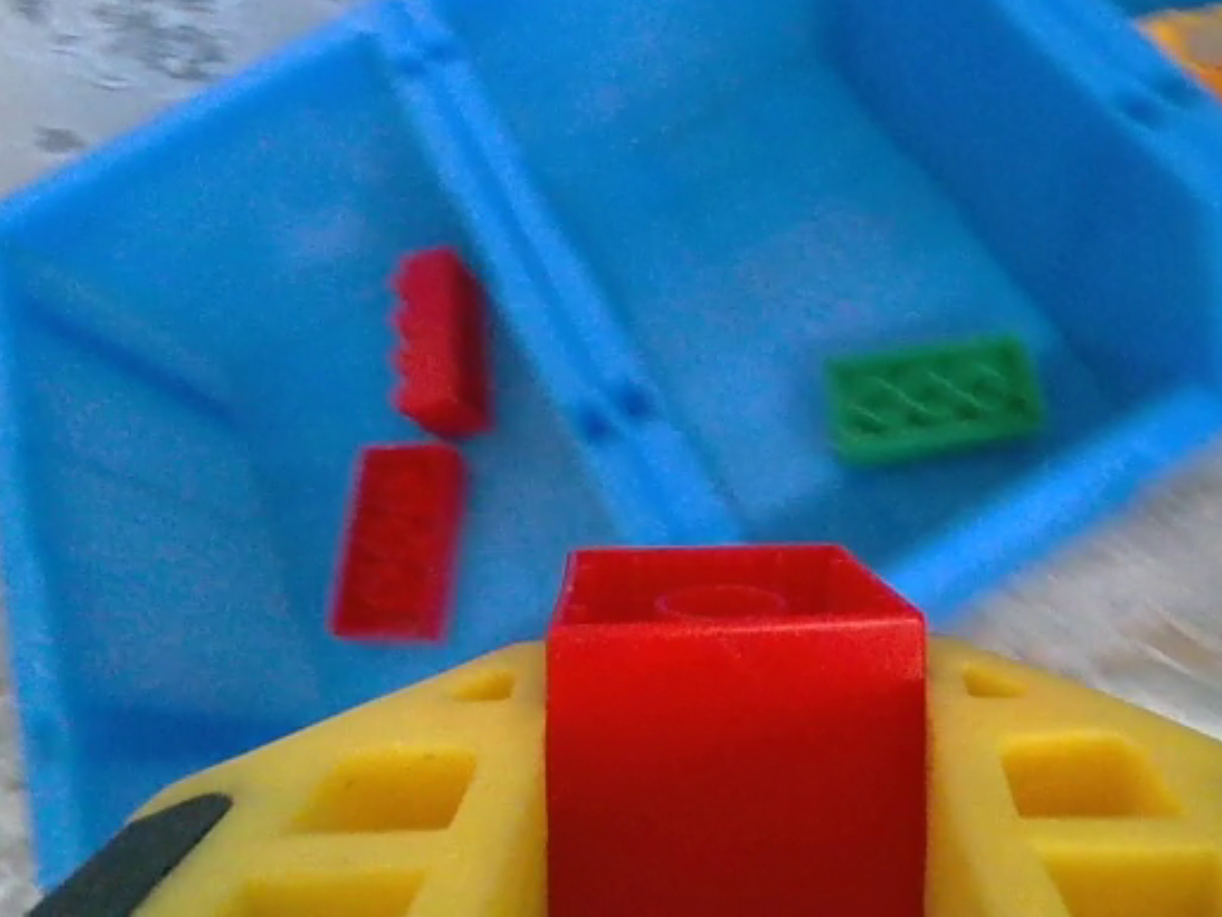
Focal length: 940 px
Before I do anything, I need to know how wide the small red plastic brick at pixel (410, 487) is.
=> Around 3.6 centimeters, I'd say.
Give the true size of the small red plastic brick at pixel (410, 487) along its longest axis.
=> My estimate is 6.4 centimeters.
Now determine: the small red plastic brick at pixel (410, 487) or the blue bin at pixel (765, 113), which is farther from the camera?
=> That's the blue bin.
